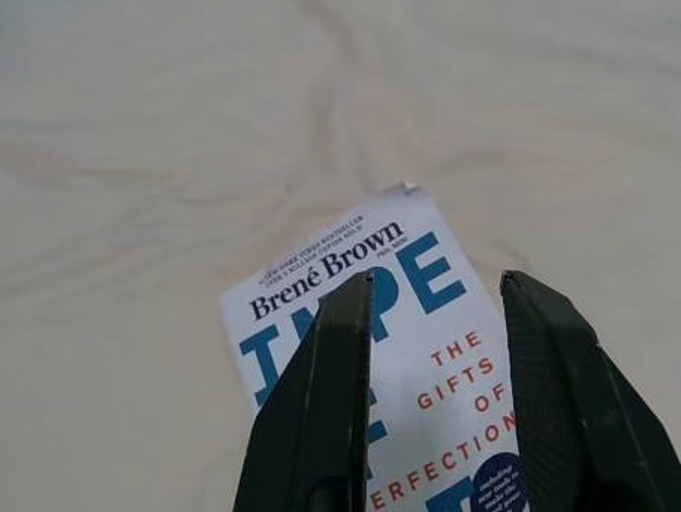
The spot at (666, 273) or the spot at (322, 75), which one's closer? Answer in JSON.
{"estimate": "spot at (666, 273)"}

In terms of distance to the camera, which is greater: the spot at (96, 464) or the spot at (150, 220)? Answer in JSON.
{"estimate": "spot at (150, 220)"}

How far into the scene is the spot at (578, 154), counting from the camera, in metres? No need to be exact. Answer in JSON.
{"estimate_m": 0.36}

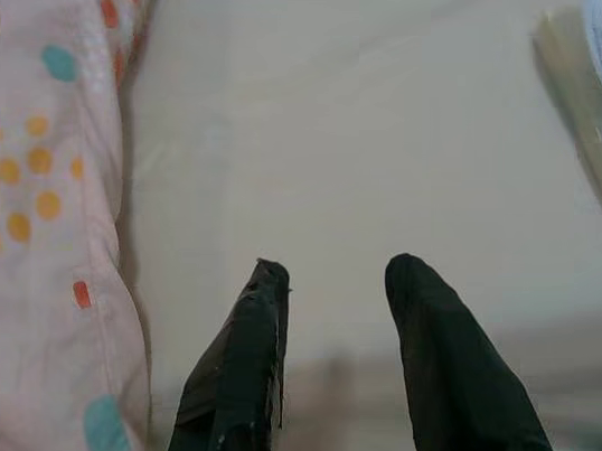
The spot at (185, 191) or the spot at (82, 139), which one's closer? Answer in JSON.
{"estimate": "spot at (82, 139)"}

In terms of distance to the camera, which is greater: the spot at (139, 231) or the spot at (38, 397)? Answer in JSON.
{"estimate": "spot at (139, 231)"}

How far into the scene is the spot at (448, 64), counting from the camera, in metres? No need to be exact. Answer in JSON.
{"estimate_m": 0.32}

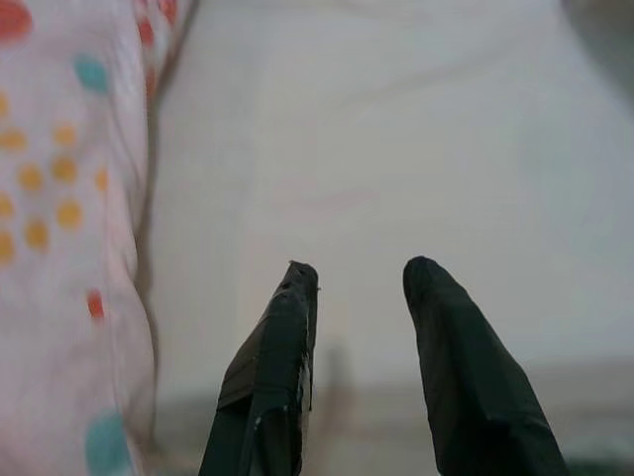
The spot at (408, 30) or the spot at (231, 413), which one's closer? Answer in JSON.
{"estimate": "spot at (231, 413)"}

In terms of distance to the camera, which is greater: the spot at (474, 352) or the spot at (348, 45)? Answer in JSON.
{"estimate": "spot at (348, 45)"}

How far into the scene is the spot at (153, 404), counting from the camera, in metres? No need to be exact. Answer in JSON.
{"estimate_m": 0.24}

